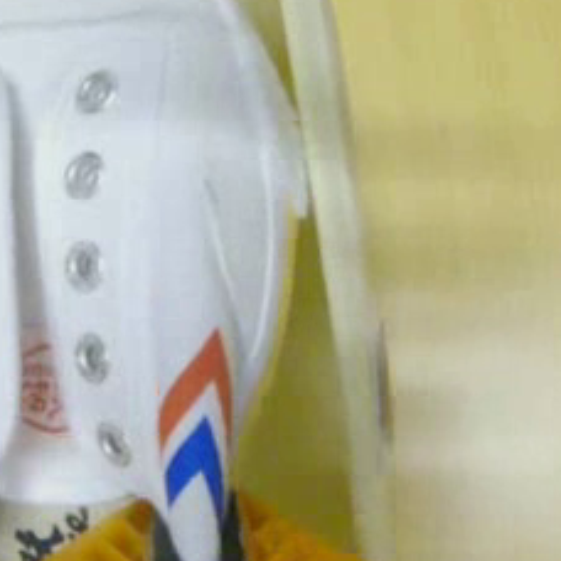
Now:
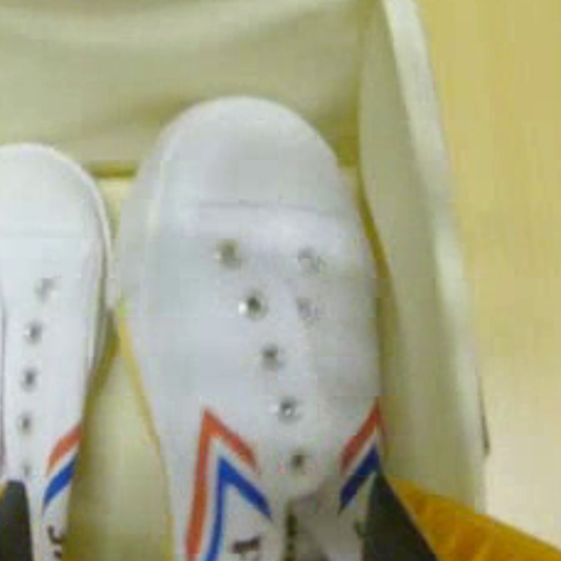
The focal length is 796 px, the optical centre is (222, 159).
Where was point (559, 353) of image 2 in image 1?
[553, 297]
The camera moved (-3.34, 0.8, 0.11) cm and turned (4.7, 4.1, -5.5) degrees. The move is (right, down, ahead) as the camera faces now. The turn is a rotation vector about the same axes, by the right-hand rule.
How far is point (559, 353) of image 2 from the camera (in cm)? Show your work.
Match in image 1: (553, 297)
Lens distortion: too large to triangulate
Estimated depth ≈ 29.0 cm
